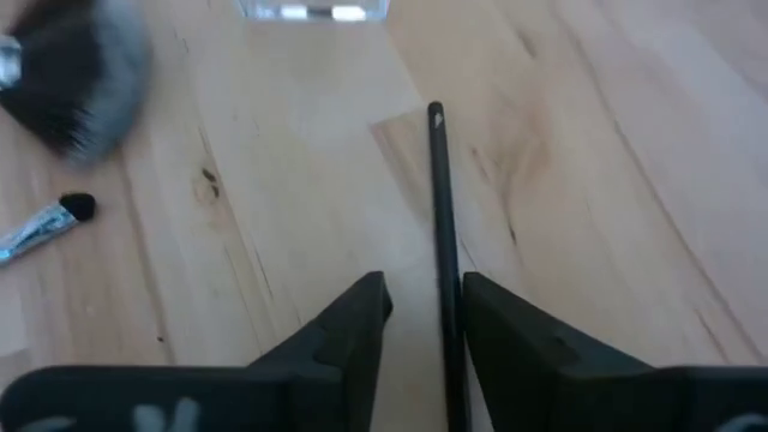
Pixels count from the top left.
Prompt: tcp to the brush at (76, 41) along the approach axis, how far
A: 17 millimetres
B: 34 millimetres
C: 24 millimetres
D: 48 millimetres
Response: B

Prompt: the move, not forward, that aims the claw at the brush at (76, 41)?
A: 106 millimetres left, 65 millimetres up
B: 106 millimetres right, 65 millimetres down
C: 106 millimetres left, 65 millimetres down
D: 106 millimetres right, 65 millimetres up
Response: A

